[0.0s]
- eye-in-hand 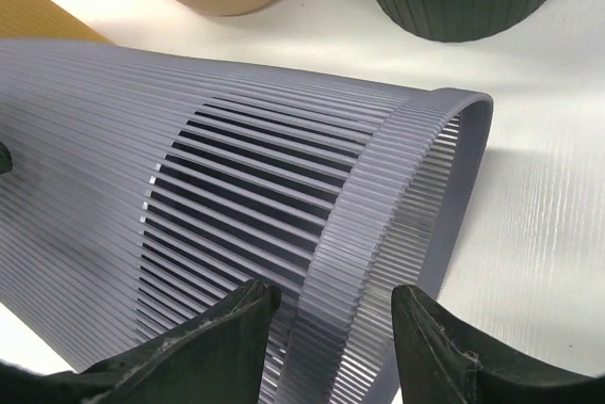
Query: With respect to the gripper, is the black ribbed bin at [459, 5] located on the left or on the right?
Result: right
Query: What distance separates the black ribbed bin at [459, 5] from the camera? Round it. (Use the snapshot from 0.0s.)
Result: roughly 0.30m
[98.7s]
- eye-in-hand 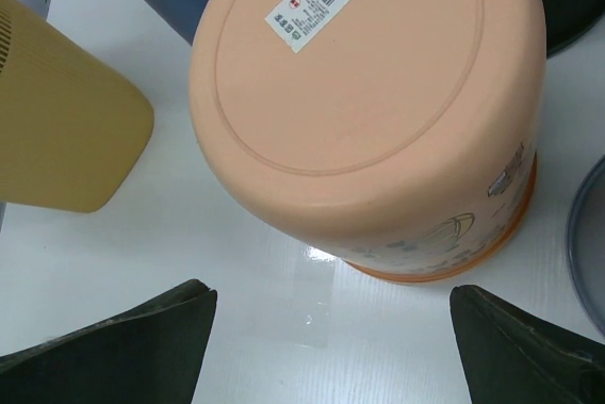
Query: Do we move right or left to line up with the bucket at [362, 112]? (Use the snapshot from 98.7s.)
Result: right
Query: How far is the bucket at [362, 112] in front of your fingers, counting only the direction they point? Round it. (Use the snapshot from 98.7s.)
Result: roughly 0.10m
